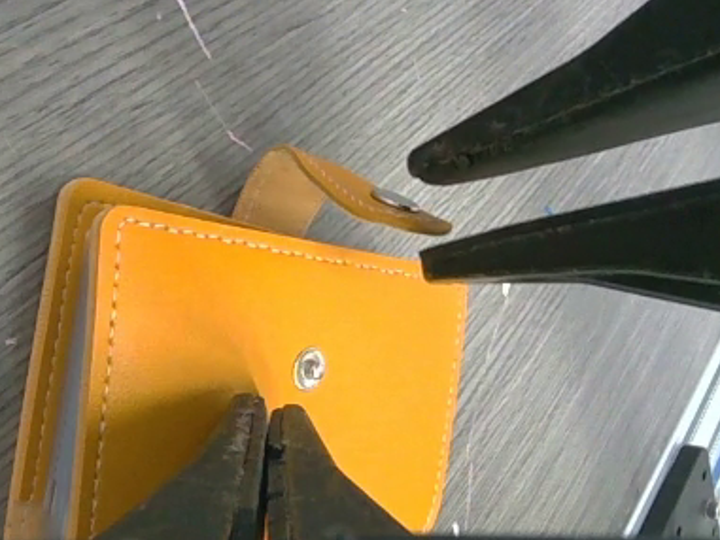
1. does the camera sit more than 23 cm from the spot at column 518, row 153
Answer yes or no.
no
2. How far is the spot at column 305, row 144 from me, looking through this camera? No need to be exact.
about 19 cm
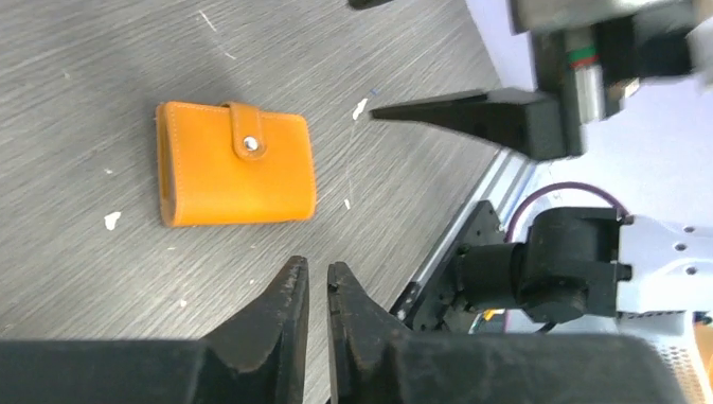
3. does the camera sit more than 40 cm from the spot at column 205, row 87
Answer yes or no.
no
4. How far is the spot at column 315, row 25 from me, looking through this camera? No need to be exact.
about 38 cm
